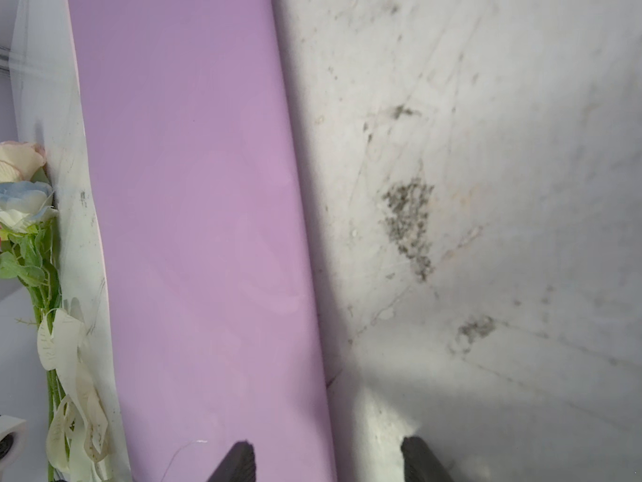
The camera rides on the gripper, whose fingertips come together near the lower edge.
In which direction and by how much should the end effector translate sideways to align with the lilac paper sheet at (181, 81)?
(A) 6.5 centimetres right (B) 6.5 centimetres left
B
on the wrist cam picture how far up or down is the lilac paper sheet from where the fingers aim
(A) 9.6 centimetres down (B) 9.6 centimetres up
B
How far ahead of the fingertips, in the direction they point, is the lilac paper sheet?
(A) 26.5 centimetres (B) 11.1 centimetres (C) 17.2 centimetres
B
